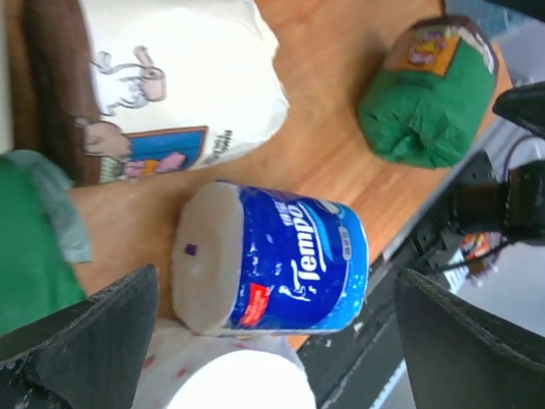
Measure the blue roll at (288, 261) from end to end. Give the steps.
Real size ~ 14.3 cm
Edge pixels: (173, 256), (368, 266)
Size in pixels = sqrt((368 - 173)**2 + (266 - 256)**2) = 195 px
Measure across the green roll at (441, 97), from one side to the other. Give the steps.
Real size ~ 10.9 cm
Edge pixels: (383, 64), (481, 120)
Size in pixels = sqrt((481 - 383)**2 + (120 - 64)**2) = 113 px
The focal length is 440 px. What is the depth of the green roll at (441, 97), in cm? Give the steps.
Depth = focal length * real size / size in pixels = 440 * 10.9 / 113 = 42.4 cm
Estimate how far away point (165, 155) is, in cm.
24.9
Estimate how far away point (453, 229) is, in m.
0.555
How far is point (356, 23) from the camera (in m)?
0.470
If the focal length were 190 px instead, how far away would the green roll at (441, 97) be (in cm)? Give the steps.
Depth = focal length * real size / size in pixels = 190 * 10.9 / 113 = 18.3 cm
